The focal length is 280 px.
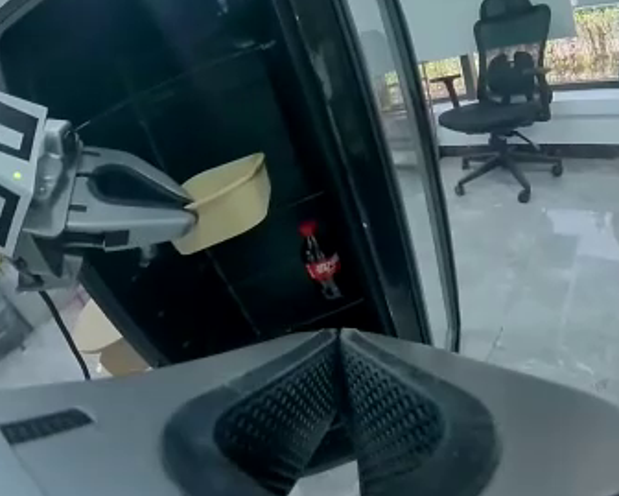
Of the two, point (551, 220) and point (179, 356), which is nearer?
point (179, 356)

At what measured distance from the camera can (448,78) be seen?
125.4cm

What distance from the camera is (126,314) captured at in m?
0.341

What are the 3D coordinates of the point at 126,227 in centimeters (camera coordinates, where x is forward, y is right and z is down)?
(18.7, -13.3, -1.1)

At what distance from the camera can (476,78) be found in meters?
1.487

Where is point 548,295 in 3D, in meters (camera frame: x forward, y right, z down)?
(0.742, 0.781, 0.190)

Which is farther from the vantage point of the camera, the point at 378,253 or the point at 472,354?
the point at 472,354

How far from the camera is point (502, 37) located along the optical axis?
112.1cm

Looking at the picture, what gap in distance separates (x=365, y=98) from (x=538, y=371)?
0.837 metres

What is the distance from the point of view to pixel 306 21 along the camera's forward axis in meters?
0.185

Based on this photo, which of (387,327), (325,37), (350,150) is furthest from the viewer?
(387,327)

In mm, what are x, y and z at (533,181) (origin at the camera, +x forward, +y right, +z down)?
(1218, 1230, -330)

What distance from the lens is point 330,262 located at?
0.445 m

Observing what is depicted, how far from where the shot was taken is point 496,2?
1023mm

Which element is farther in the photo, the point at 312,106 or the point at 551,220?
the point at 551,220

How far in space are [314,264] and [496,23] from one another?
1.841 metres

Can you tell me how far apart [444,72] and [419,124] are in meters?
1.689

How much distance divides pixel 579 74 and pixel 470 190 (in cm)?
111.9

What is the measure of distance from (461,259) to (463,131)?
0.643 meters

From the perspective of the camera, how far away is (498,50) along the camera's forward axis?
1186mm

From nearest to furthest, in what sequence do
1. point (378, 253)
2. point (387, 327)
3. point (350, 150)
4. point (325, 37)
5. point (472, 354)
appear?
point (325, 37)
point (350, 150)
point (378, 253)
point (387, 327)
point (472, 354)

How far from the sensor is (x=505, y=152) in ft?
4.259

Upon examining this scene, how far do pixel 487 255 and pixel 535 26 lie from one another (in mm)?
1334
